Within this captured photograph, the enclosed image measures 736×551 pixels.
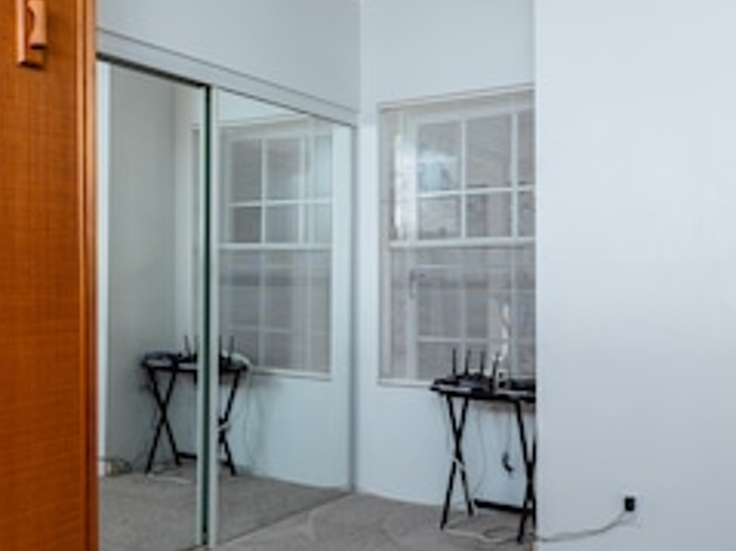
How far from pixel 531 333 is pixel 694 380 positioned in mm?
1029

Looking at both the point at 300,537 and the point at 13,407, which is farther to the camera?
the point at 300,537

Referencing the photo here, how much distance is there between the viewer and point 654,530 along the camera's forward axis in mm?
3952

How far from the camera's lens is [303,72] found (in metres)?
4.56

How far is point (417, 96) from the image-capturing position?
4992mm

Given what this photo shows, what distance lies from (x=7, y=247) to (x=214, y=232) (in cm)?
184

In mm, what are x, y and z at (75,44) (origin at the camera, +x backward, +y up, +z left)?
(-2438, 658, 828)

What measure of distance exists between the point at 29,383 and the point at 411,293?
9.94 feet

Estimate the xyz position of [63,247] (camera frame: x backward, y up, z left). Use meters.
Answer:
(-2.40, 0.08, 0.85)

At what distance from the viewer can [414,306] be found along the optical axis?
16.6 ft

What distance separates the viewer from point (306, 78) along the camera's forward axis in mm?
4587

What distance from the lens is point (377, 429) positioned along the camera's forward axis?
5.09 metres

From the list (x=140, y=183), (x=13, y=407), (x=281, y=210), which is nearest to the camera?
(x=13, y=407)

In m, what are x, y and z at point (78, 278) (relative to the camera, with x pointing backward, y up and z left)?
(-2.44, -0.01, 0.82)

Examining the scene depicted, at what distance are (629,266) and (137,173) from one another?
6.82 ft

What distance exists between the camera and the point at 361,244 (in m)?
5.11

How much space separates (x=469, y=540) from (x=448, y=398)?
729 mm

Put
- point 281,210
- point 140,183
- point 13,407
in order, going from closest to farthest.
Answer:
point 13,407, point 140,183, point 281,210

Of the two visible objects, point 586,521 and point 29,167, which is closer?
point 29,167

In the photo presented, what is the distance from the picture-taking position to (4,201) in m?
2.18

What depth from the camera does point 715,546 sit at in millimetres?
3871

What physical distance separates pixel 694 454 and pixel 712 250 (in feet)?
2.61
